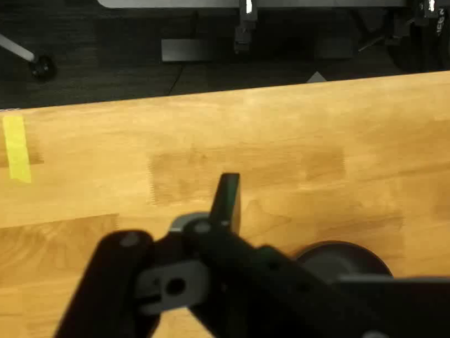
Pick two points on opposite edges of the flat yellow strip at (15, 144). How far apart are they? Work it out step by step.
Real size ≈ 8.7 cm
Edges: (12, 115), (21, 181)
Apparent size = √((21 - 12)² + (181 - 115)²) = 67 px
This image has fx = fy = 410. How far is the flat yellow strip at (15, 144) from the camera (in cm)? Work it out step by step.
Distance = focal length · real size / apparent size = 410 · 8.7 / 67 = 53.2 cm
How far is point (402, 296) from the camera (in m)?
0.09
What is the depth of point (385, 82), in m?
0.59
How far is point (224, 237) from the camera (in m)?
0.11
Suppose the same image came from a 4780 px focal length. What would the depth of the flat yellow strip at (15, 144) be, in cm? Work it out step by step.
Distance = focal length · real size / apparent size = 4780 · 8.7 / 67 = 620.7 cm
